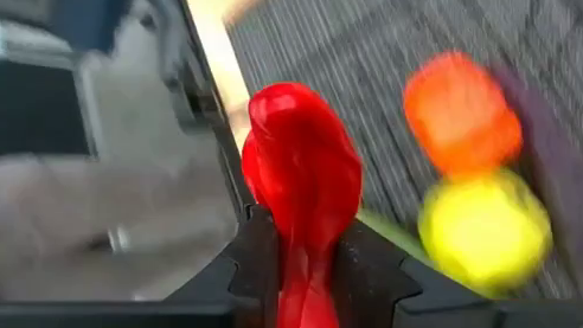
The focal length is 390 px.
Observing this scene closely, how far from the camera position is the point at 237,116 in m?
0.438

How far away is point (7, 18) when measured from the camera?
1.314m

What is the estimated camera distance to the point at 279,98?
0.084 metres

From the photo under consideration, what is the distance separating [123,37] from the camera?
78.98 inches

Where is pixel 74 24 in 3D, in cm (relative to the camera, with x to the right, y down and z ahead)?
(-76.3, -49.0, 128.4)

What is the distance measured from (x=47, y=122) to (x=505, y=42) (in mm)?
2297

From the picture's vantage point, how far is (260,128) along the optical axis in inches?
3.34

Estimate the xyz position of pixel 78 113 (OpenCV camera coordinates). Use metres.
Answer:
(-1.249, -0.299, 2.168)

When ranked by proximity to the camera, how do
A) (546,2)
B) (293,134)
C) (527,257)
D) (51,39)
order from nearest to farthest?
(293,134), (527,257), (546,2), (51,39)

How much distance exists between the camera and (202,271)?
0.218ft

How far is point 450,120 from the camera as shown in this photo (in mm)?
236

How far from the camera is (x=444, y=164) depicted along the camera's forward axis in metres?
0.251

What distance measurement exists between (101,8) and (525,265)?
1349 millimetres

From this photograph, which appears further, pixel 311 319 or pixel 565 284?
pixel 565 284

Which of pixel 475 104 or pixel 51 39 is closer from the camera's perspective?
pixel 475 104

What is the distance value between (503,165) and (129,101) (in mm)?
2028

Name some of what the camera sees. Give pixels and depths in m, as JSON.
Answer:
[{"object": "pepper", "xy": [301, 169], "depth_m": 0.086}]

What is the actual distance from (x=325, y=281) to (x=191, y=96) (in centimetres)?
36.2
